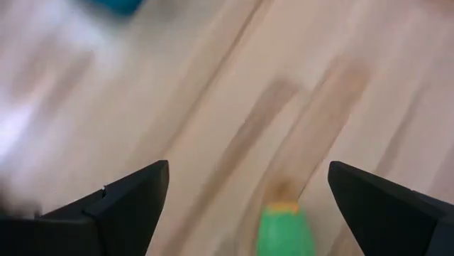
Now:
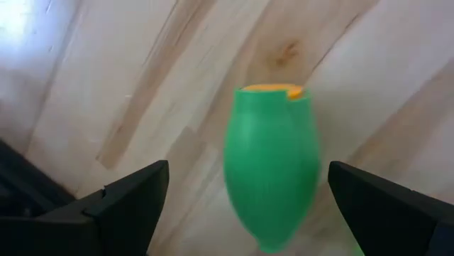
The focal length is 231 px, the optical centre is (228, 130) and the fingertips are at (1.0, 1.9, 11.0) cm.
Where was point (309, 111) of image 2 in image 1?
[305, 219]
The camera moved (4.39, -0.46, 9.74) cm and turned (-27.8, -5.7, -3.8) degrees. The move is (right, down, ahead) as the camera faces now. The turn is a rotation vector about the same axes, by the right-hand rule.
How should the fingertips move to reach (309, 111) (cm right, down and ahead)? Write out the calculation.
In image 1: (305, 219)
Lens distortion: small, but there's too little parallax to triangulate reliably
Depth by eye ≈ 9.7 cm
Right of the camera = (x − centre x) × depth / focal length = (309 − 228) × 9.7 / 231 = 3.4 cm
Down from the camera = (y − centre y) × depth / focal length = (111 − 130) × 9.7 / 231 = -0.8 cm
Offset = (right, down, depth) − fingertips = (3.4, -0.8, 9.7) − (1.0, 1.9, 11.0) = (2.4, -2.7, -1.3) cm
Is that point where the fingertips would close? no
